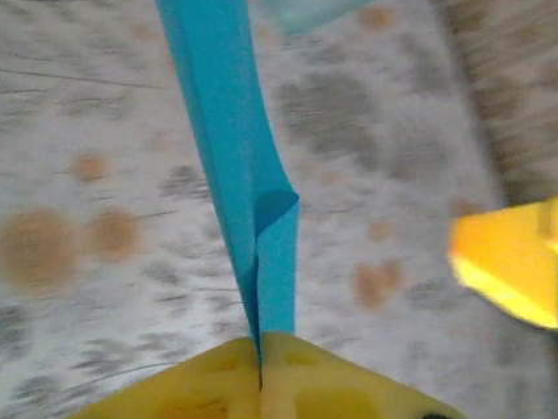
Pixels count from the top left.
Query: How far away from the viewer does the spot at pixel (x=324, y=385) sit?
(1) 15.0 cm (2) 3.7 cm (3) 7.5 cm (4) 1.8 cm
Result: 3
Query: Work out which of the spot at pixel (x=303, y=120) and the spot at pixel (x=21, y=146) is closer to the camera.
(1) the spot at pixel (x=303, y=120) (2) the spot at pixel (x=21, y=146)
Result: 2
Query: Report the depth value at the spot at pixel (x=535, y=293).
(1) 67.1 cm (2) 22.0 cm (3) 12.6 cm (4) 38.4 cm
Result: 2
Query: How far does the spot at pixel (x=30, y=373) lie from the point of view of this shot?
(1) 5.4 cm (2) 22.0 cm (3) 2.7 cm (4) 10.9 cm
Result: 2
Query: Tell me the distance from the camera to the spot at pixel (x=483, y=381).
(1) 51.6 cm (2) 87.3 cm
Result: 1
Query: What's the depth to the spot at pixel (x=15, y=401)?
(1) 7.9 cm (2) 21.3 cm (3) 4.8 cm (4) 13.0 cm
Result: 2
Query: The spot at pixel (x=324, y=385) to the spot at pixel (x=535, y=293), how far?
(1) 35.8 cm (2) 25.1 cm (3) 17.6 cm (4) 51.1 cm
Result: 3
